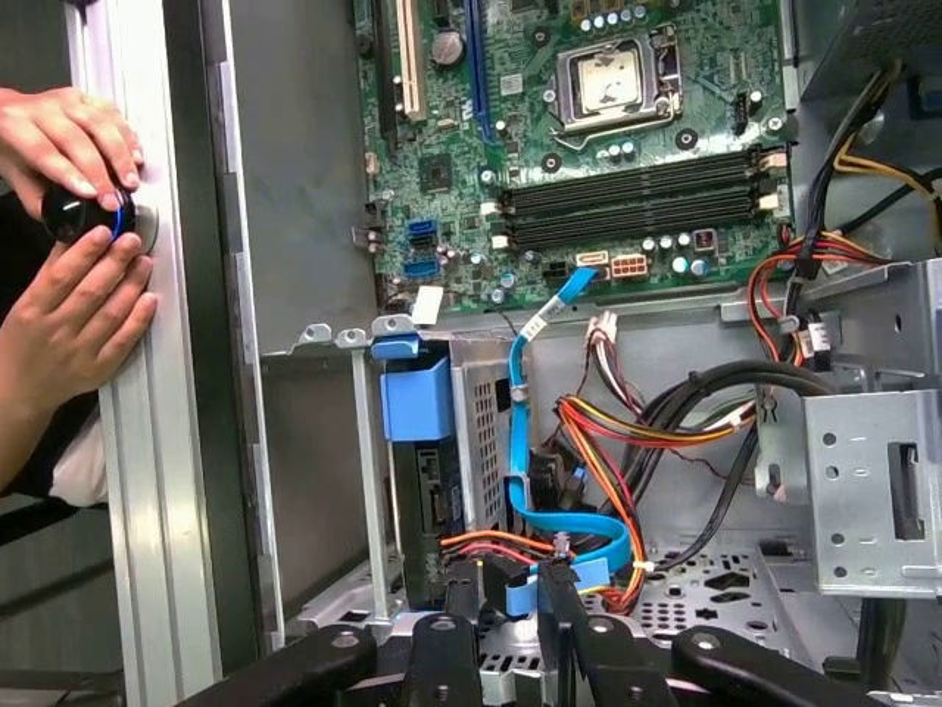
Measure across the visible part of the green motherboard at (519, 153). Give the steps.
Actual span: about 24.4 cm
Edge pixels: (367, 157), (786, 148)
Span in pixels = sqrt((786 - 367)^2 + (157 - 148)^2) = 419 px
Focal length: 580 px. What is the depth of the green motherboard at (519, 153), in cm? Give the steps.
Distance = focal length * actual span / span in pixels = 580 * 24.4 / 419 = 33.8 cm
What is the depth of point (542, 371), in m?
0.363
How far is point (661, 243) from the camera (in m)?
0.318
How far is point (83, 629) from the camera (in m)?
1.497
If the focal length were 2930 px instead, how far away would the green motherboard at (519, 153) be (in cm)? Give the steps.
Distance = focal length * actual span / span in pixels = 2930 * 24.4 / 419 = 170.6 cm
